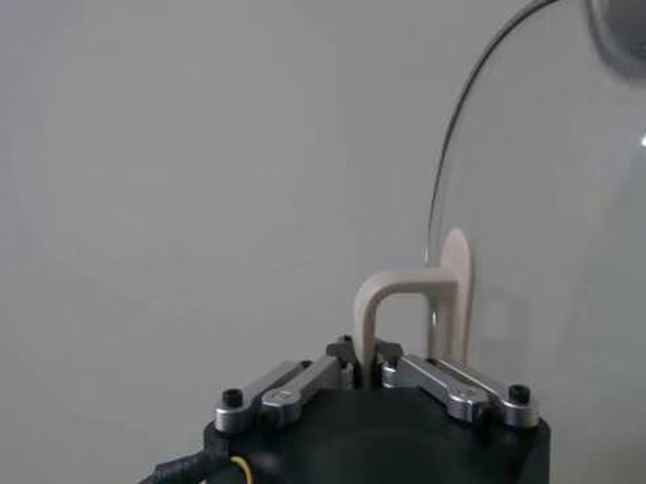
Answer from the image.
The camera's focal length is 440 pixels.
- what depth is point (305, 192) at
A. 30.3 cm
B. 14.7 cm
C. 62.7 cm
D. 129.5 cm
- C
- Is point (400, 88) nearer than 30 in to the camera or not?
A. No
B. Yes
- B
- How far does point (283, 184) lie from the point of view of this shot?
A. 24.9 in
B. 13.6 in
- A
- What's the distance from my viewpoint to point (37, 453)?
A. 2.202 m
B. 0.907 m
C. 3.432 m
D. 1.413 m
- B
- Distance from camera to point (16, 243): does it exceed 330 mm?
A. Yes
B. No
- A
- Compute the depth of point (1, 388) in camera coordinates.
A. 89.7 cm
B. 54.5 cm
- A
